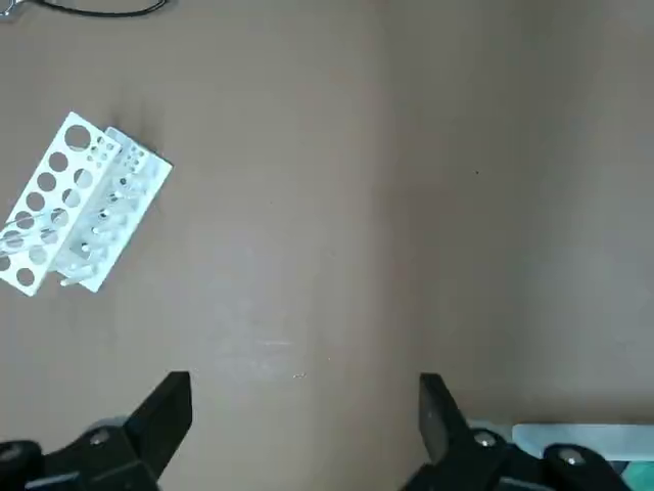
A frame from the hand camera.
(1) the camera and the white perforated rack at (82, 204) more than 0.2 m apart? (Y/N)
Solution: Y
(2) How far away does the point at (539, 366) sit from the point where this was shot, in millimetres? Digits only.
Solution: 595
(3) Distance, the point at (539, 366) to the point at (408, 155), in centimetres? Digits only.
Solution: 37.3
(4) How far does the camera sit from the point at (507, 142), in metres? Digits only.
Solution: 0.552
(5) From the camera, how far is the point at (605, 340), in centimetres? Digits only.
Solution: 59.0
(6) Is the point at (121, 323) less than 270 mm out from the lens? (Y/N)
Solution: N
